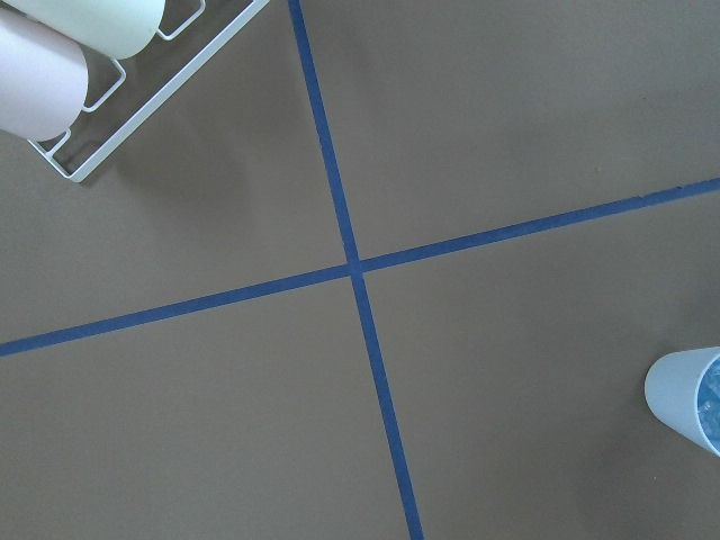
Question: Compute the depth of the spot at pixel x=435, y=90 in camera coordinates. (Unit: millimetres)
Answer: 424

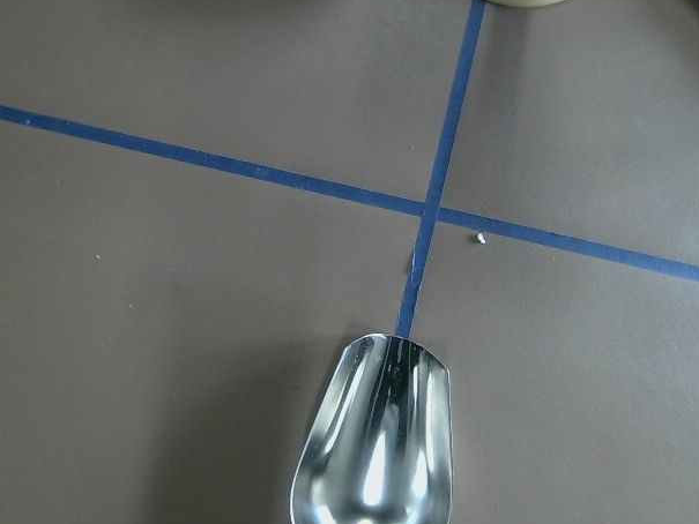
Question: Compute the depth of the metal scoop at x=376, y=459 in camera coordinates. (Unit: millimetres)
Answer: 334

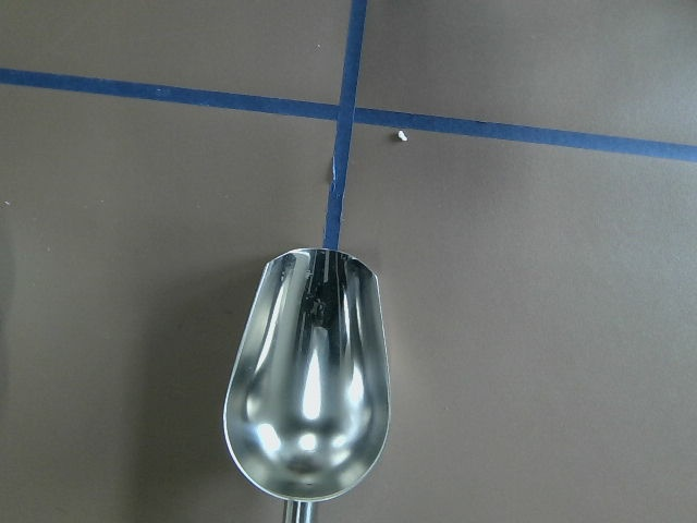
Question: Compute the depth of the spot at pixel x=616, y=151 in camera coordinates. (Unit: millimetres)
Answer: 329

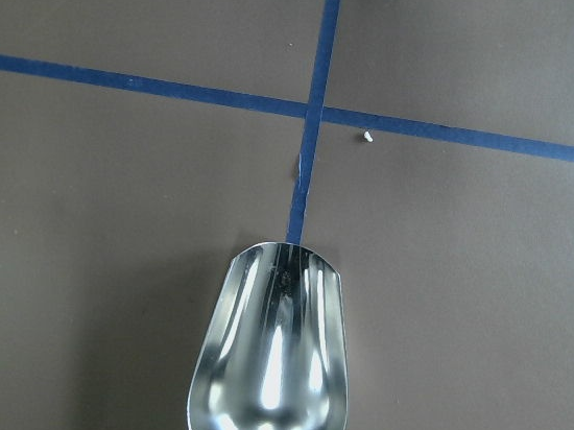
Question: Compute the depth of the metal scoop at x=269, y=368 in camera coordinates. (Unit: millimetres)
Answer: 301

